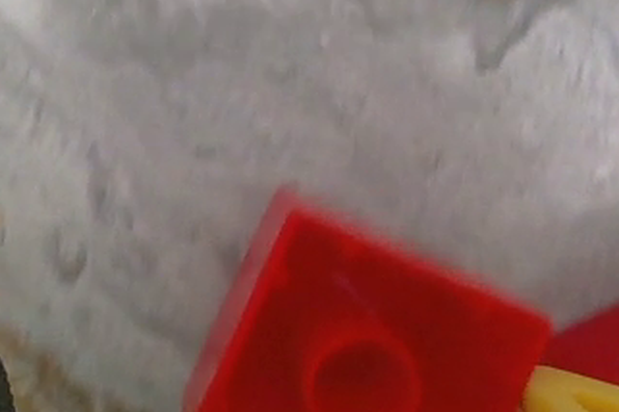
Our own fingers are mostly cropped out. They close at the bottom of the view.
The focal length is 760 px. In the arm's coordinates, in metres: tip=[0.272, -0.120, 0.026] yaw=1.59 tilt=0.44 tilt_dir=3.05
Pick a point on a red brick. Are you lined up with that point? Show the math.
Red brick: at (353, 372)
Going straight down, the gripper lands at: (245, 408)
Offset right in the picture: about 0.012 m
Offset up in the picture: about 0.007 m
Picture right, in the arm's axes = (cos(yaw), sin(yaw)) = (cos(1.59), sin(1.59)) = (-0.019, 1.000)
Picture up, in the arm's axes = (-sin(yaw), cos(yaw)) = (-1.000, -0.019)
Move = offset right * picture right + offset up * picture up = 0.012 * (-0.019, 1.000) + 0.007 * (-1.000, -0.019) = (-0.007, 0.012) m
Target = tip + move = (0.272, -0.120) + (-0.007, 0.012) = (0.265, -0.108) m
Length of the move = sqrt((-0.007)^2 + 0.012^2) = 0.014 m
Lined up (within 0.02 m)? 0.014 < 0.02, so yes
